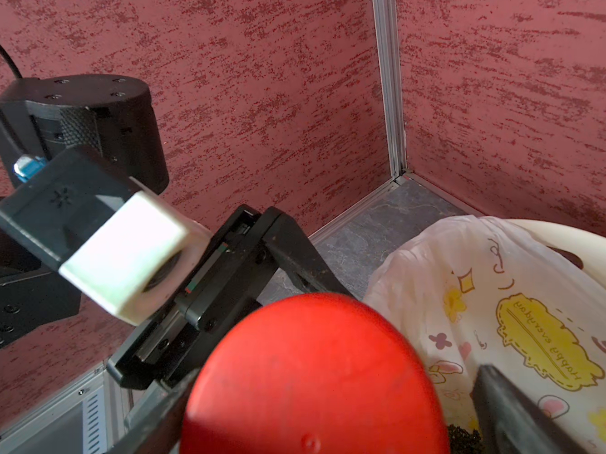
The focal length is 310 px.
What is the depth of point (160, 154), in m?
0.183
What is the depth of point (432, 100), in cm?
65.9
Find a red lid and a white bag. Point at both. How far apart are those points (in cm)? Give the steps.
Red lid: at (315, 411), depth ~ 7.1 cm
White bag: at (482, 296), depth ~ 30.9 cm
Offset in the image plane ~ 15.4 cm
Depth offset = 30.9 - 7.1 = 23.8 cm
Total distance = sqrt(offset in the image plane**2 + depth offset**2) = sqrt(15.4**2 + 23.8**2) = 28.3 cm
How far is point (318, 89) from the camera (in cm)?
63.0
